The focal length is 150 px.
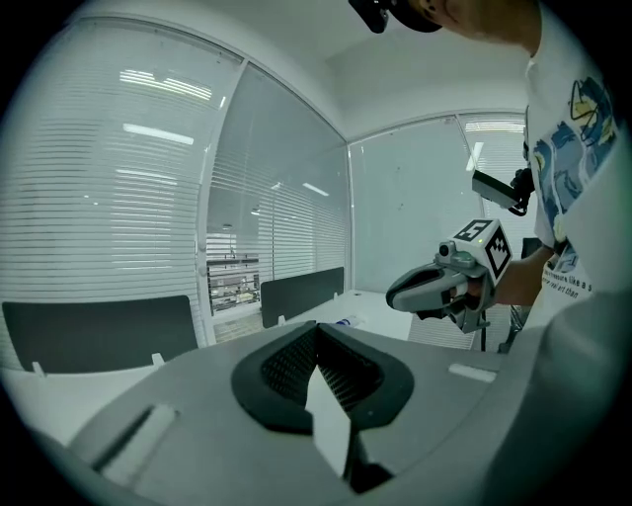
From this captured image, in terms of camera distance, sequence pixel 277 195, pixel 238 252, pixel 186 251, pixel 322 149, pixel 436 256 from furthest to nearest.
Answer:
1. pixel 322 149
2. pixel 277 195
3. pixel 238 252
4. pixel 186 251
5. pixel 436 256

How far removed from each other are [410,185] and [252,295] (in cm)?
141.8

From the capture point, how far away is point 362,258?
1386 millimetres

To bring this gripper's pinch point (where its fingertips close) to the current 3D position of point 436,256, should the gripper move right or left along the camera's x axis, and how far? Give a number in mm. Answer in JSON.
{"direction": "right", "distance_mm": 181}

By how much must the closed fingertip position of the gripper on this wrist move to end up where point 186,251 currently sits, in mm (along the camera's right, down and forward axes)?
(-481, -52, 331)

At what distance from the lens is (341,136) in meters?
1.363

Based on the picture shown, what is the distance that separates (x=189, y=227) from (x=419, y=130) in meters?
1.817

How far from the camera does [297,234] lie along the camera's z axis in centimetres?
89.4

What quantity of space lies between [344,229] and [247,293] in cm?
98.4

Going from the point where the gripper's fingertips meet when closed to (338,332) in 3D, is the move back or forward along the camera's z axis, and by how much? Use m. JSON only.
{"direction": "back", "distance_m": 0.023}

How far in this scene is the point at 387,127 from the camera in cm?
112.6

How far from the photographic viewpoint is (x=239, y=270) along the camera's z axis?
2.002ft

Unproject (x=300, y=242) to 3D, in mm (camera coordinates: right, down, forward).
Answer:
(-98, -52, 910)

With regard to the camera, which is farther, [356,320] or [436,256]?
[356,320]

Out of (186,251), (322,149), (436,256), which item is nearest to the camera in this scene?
(436,256)

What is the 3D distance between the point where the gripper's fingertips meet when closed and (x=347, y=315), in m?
0.824

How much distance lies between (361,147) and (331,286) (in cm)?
141.4

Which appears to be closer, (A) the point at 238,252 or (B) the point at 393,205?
(A) the point at 238,252

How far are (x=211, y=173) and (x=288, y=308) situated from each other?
0.747 m

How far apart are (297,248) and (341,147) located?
1.218 meters

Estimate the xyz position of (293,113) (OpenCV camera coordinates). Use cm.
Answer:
(-16.5, -100.0, 84.5)

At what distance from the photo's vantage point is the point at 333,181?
1210 mm

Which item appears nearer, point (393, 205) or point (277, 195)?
point (277, 195)

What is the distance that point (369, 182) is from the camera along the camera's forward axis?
1316 millimetres

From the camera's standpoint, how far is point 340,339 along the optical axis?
7.7 cm

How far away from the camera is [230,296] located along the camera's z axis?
1.873ft

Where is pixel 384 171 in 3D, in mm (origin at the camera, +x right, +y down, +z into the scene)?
(633, -742, 1221)
